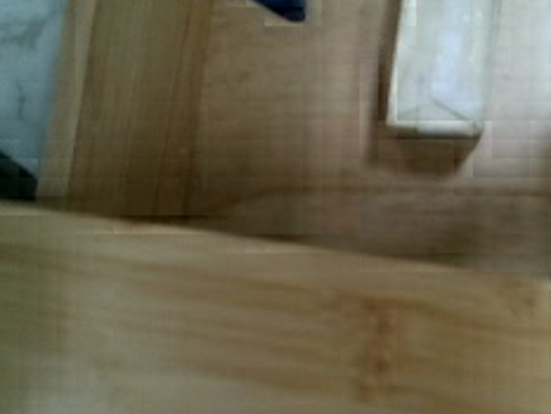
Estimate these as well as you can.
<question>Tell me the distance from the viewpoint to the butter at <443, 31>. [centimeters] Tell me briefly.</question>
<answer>The butter at <443, 31> is at a depth of 22.5 centimeters.</answer>
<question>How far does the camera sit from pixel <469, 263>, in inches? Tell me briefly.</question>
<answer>The distance between the lens and pixel <469, 263> is 9.8 inches.</answer>
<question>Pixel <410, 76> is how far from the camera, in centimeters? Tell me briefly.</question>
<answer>Pixel <410, 76> sits 22.6 centimeters from the camera.</answer>
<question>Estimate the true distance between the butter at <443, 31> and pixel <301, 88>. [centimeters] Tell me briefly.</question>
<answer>Measured in 3D, the distance from the butter at <443, 31> to pixel <301, 88> is 6.1 centimeters.</answer>
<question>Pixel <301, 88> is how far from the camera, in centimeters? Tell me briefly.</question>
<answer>Measured from the camera, pixel <301, 88> is 26.7 centimeters away.</answer>
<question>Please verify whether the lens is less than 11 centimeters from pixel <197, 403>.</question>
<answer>no</answer>
